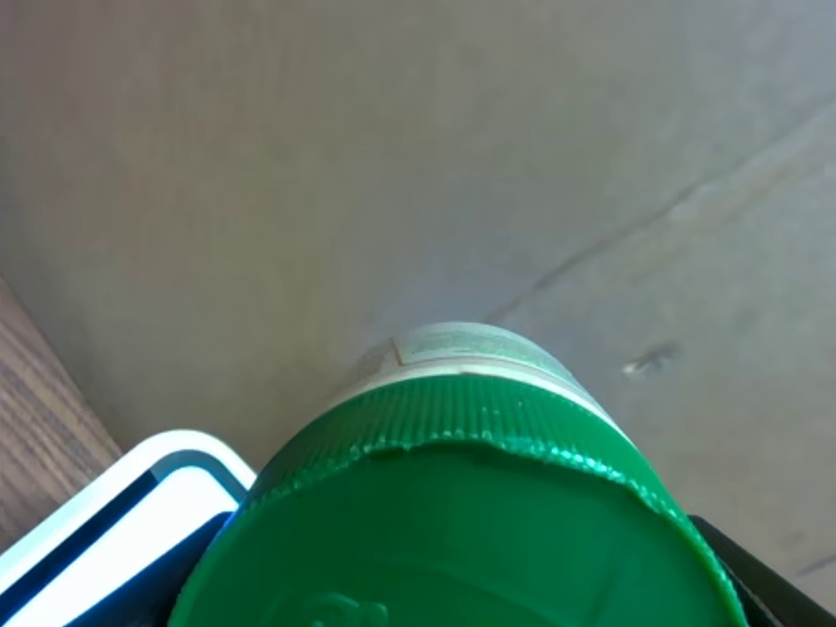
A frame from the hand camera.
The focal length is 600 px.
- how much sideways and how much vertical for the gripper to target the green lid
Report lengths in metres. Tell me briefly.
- Just 0.001m left and 0.025m up.
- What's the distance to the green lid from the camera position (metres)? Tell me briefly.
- Looks like 0.063m.
